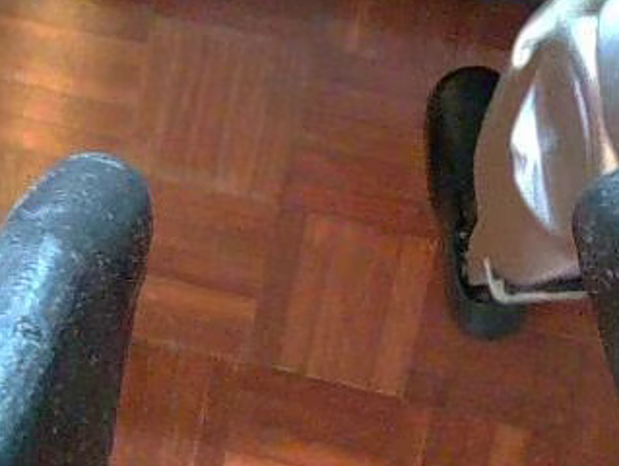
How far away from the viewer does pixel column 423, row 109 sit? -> Close to 62.6 cm.
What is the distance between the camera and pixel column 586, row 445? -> Roughly 65.1 cm.
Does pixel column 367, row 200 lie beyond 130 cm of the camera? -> No
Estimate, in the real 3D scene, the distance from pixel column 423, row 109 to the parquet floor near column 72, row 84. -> It comes to 29.5 cm.
